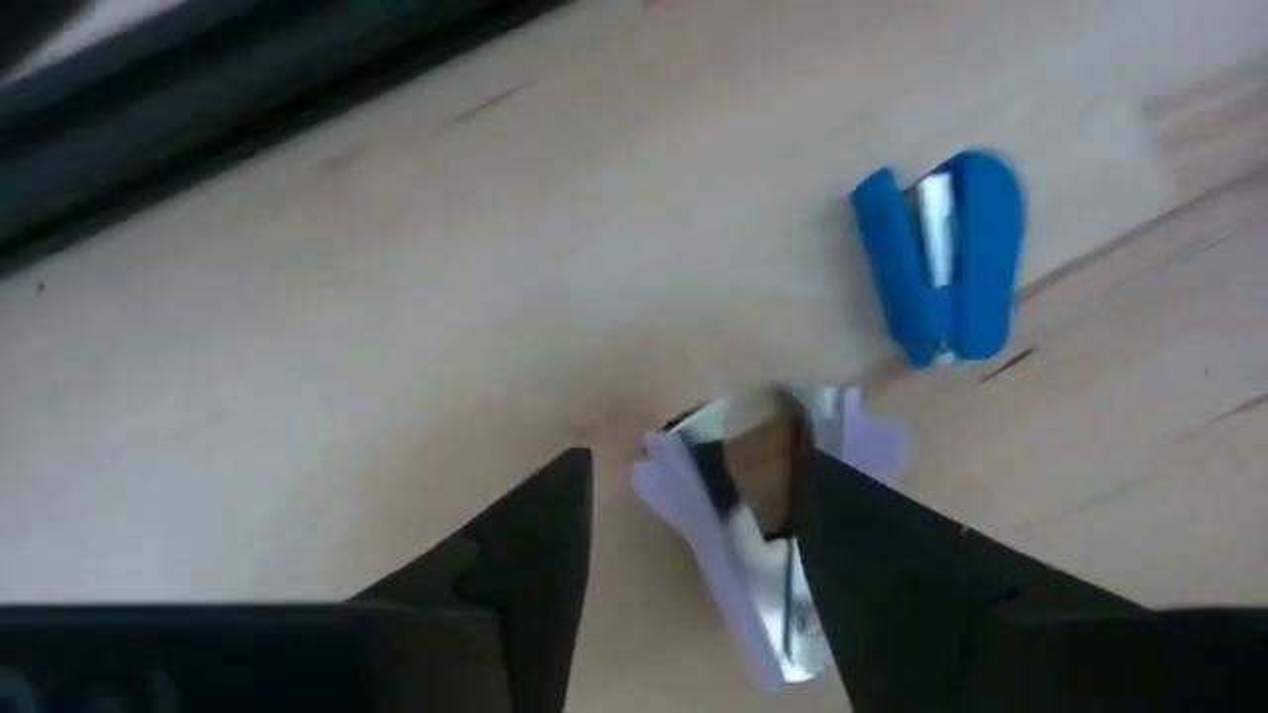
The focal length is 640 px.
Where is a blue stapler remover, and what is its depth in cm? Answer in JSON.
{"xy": [940, 230], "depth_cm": 11.7}
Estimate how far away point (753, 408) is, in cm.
13.0
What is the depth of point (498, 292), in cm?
12.8
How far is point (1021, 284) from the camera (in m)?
0.133
